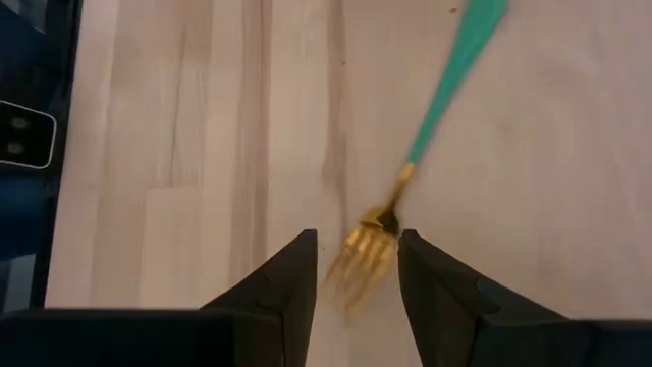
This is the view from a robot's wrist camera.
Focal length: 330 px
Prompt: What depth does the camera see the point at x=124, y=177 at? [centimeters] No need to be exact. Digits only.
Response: 23

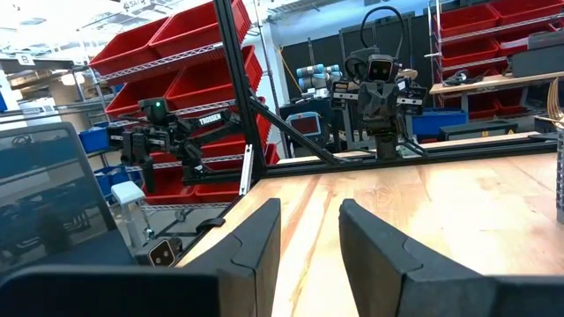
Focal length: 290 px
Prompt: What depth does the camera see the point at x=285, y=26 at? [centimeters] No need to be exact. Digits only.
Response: 436

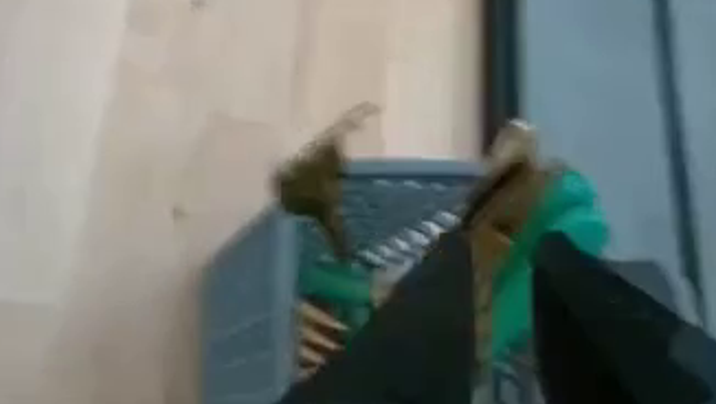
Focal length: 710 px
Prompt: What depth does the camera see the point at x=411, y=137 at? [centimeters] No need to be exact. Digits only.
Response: 41

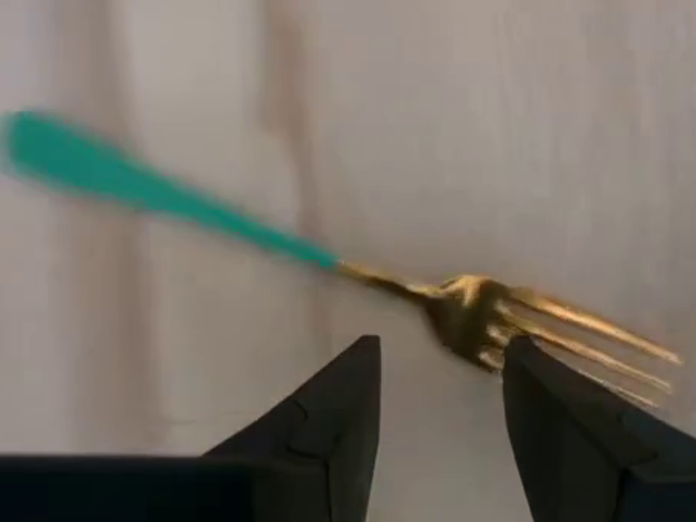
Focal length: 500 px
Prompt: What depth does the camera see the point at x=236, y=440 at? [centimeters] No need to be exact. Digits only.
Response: 6

